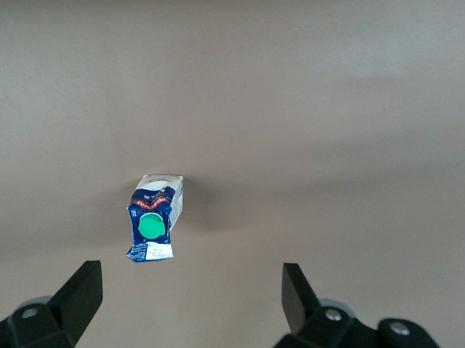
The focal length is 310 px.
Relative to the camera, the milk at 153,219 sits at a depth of 401 millimetres.
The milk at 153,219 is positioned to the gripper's left.
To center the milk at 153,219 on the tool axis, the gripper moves 68 millimetres to the left and 46 millimetres down.
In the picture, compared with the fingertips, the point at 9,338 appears lower.
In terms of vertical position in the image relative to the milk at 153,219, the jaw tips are further down.
